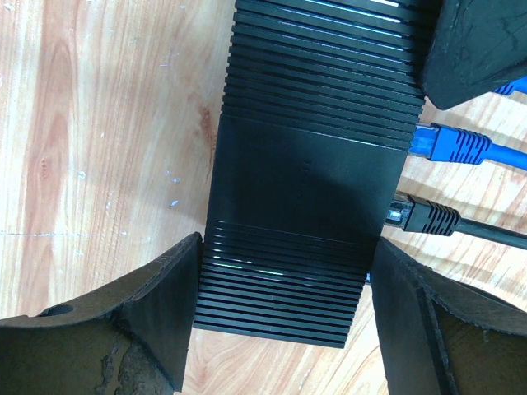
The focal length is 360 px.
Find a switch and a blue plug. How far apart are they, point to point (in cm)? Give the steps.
Switch: pixel (305, 165), depth ≈ 12.2 cm
Blue plug: pixel (450, 144), depth ≈ 13.0 cm
Gap in the image plane ≈ 5.4 cm
Depth gap = 13.0 - 12.2 = 0.8 cm
Total distance = √(gap in the image plane² + depth gap²) = √(5.4² + 0.8²) = 5.5 cm
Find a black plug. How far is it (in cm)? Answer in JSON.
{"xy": [424, 217], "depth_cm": 14.2}
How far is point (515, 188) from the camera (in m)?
0.155
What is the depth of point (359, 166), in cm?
12.2
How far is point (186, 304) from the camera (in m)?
0.120
